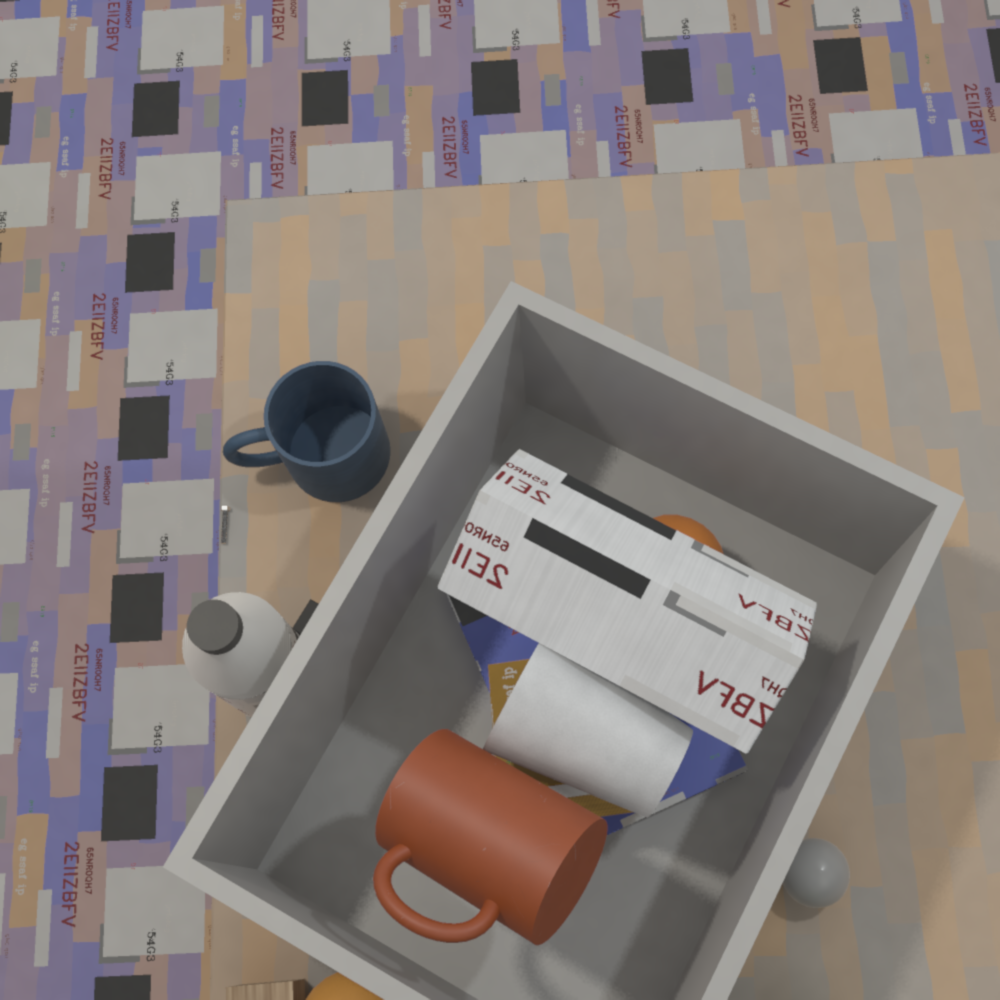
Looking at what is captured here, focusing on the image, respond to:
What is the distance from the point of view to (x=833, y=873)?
853 millimetres

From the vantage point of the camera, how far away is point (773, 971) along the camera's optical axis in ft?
2.878

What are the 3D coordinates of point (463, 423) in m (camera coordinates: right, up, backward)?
(-0.023, 0.048, -0.852)

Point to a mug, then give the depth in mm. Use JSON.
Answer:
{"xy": [320, 430], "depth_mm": 998}

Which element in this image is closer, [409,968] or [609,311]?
[409,968]

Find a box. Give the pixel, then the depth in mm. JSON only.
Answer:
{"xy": [630, 599], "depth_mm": 744}

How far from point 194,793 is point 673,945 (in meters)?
1.095

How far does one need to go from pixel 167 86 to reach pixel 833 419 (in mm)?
1535

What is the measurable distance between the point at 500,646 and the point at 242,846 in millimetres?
217

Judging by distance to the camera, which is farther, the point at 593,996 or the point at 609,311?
the point at 609,311

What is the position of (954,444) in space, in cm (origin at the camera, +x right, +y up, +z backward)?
(32.6, 4.0, -97.7)

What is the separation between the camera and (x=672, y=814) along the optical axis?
2.973 feet

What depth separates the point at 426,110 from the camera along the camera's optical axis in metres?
2.135

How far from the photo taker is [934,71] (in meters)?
2.114

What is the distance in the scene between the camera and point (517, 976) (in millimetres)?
880

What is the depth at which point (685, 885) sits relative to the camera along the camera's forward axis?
89.2cm

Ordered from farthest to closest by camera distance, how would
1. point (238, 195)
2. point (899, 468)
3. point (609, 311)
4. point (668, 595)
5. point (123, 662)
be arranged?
1. point (238, 195)
2. point (123, 662)
3. point (609, 311)
4. point (899, 468)
5. point (668, 595)

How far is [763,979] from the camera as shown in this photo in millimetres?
876

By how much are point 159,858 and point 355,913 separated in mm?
1005
